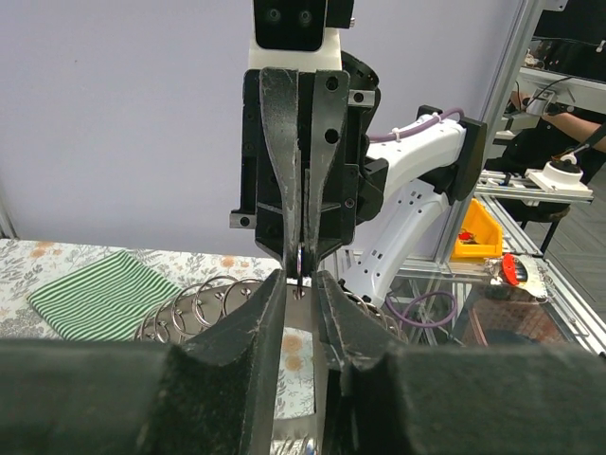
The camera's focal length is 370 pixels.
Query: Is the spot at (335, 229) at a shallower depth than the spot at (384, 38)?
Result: Yes
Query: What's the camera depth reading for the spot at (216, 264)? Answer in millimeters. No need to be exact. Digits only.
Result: 803
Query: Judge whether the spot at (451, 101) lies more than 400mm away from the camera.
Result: Yes
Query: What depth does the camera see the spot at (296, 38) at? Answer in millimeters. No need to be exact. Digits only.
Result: 217
